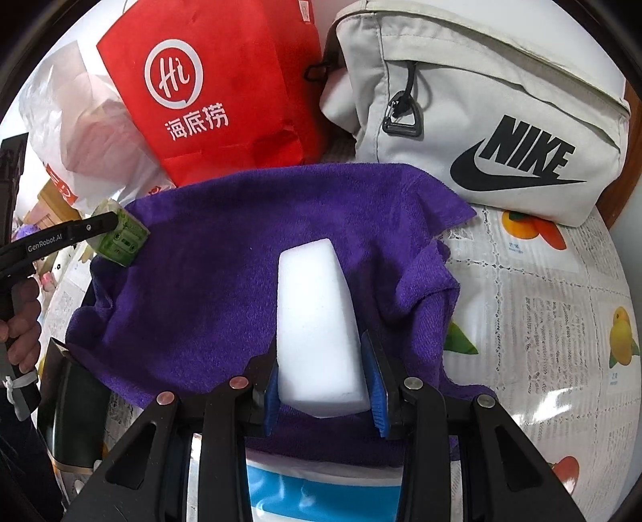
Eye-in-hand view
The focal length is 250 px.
Input: Judging by the image, how wide do you think the white sponge block is?
[A] 0.068 meters
[B] 0.033 meters
[C] 0.139 meters
[D] 0.016 meters
Output: [B] 0.033 meters
Input: Which sits in front relative to the camera, the white sponge block or the purple cloth at (179, 321)?
[A] the white sponge block
[B] the purple cloth
Output: [A] the white sponge block
